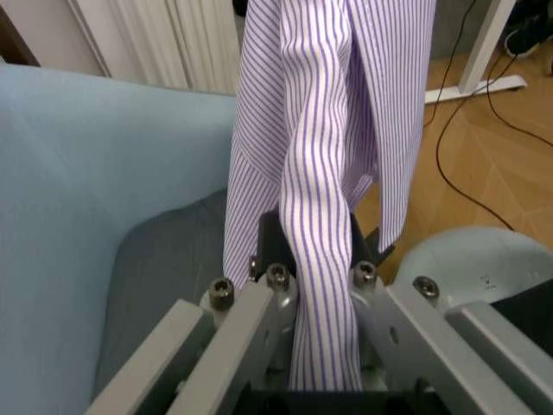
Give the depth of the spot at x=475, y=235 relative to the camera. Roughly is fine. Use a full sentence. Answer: From the lens, the spot at x=475, y=235 is about 32 in away.
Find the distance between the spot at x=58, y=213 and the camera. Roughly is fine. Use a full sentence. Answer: In camera coordinates, the spot at x=58, y=213 has a depth of 23 in.
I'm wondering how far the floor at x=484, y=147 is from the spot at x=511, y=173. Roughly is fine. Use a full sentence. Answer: Going straight from the spot at x=511, y=173 to the floor at x=484, y=147 covers 5 in.
